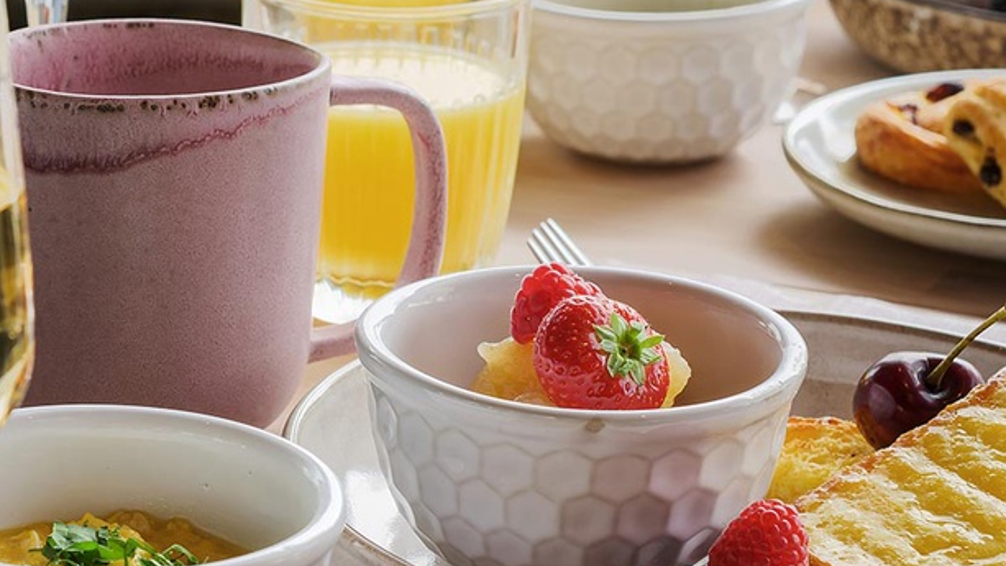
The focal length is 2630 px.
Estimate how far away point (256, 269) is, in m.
0.662
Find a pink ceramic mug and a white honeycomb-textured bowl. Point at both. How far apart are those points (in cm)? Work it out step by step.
Pink ceramic mug: at (189, 212), depth ~ 64.5 cm
White honeycomb-textured bowl: at (575, 458), depth ~ 61.7 cm
Gap across the image ~ 11.1 cm
Depth gap = 64.5 - 61.7 = 2.8 cm
Distance = sqrt(gap across the image**2 + depth gap**2) = sqrt(11.1**2 + 2.8**2) = 11.4 cm
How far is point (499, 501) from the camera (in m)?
0.625
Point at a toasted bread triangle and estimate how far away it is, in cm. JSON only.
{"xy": [946, 525], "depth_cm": 63.6}
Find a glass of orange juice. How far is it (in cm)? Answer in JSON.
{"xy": [422, 53], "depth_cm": 81.4}
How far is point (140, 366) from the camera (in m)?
0.655
